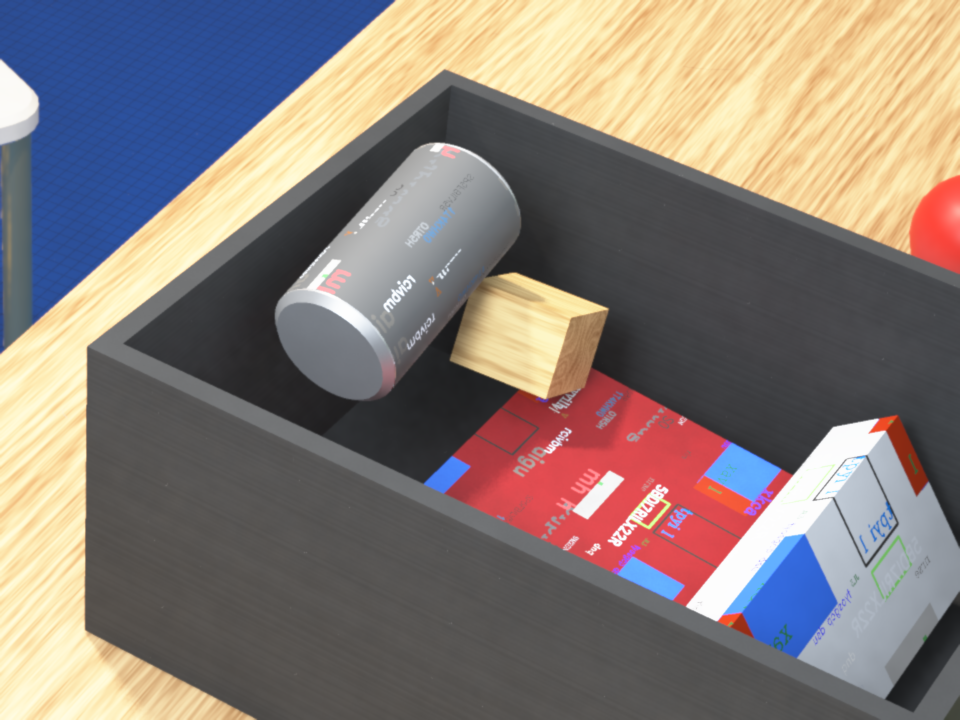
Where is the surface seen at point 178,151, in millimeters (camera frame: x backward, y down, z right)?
(-3159, -254, -367)

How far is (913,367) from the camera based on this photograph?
4.159 ft

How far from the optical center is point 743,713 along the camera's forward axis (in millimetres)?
1031

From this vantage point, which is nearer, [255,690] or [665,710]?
[665,710]

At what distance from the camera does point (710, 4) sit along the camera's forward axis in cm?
177.6

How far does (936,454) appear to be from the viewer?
1287mm

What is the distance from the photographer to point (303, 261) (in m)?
1.260

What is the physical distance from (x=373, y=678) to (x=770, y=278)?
0.301 m

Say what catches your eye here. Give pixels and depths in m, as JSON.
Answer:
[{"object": "block", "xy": [529, 335], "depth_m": 1.252}]

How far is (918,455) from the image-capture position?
50.89 inches

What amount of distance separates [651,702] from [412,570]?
116 mm

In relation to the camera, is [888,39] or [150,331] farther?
[888,39]

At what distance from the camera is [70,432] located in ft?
4.425

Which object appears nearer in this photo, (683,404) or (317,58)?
(683,404)

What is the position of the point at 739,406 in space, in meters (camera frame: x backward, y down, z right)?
(-1.337, 0.024, 0.134)

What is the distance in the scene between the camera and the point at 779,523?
1210 mm

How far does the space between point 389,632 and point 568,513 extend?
0.142 m

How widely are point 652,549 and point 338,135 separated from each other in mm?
474
